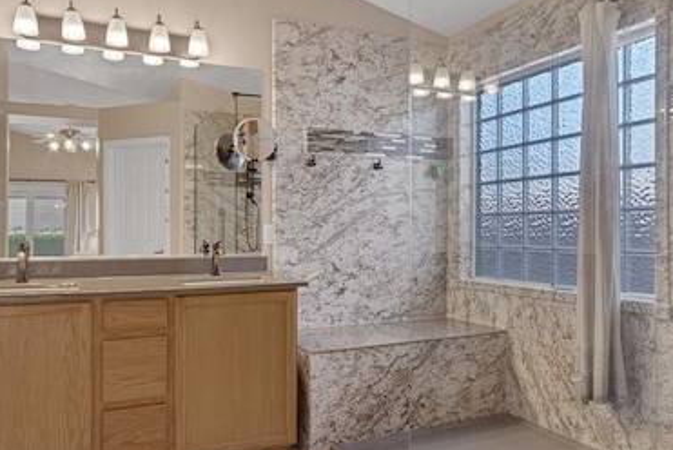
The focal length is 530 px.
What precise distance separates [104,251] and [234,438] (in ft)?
3.85

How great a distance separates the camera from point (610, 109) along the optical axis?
2577 mm

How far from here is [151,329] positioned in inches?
91.6

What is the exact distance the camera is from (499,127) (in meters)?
3.16

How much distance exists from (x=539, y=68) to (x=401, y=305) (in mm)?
1646

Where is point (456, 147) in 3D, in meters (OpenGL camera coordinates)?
(0.75, 0.49, -3.43)

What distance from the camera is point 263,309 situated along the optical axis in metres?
2.59

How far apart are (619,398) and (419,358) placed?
946mm

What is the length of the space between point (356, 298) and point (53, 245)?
5.86 ft

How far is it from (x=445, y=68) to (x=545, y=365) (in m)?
1.91

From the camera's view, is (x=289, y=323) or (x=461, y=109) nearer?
(x=289, y=323)

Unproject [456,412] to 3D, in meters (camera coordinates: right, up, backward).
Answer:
(0.66, -1.06, -3.07)

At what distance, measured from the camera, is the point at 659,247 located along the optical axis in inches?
97.6

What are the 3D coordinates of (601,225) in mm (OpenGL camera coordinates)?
(1245, -3, -2620)

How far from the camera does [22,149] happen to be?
2618mm

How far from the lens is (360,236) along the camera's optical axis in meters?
3.43

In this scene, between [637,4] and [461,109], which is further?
[461,109]

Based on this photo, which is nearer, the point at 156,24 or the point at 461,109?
the point at 156,24

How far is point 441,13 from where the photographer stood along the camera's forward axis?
10.8ft

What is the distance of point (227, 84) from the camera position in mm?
3077

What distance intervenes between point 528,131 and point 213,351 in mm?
2028
